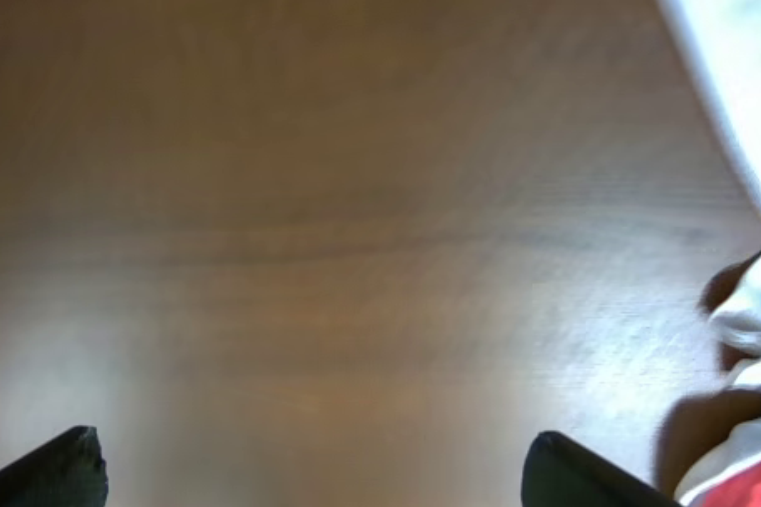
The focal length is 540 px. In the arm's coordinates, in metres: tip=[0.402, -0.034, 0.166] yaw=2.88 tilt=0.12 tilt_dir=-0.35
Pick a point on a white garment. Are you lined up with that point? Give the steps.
White garment: at (758, 10)
Spot straight below the gripper: (362, 181)
Gap right in the picture ≈ 0.146 m
Gap up in the picture ≈ 0.075 m
Picture right, in the arm's axes = (cos(yaw), sin(yaw)) = (cos(2.88), sin(2.88)) = (-0.966, 0.259)
Picture up, in the arm's axes = (-sin(yaw), cos(yaw)) = (-0.259, -0.966)
Move = gap right * picture right + gap up * picture up = 0.146 * (-0.966, 0.259) + 0.075 * (-0.259, -0.966) = (-0.160, -0.035) m
Goal = tip + move = (0.402, -0.034) + (-0.160, -0.035) = (0.242, -0.069) m
Length of the move = sqrt((-0.160)^2 + (-0.035)^2) = 0.164 m
Lined up (within 0.02 m)? 0.164 >= 0.02, so no
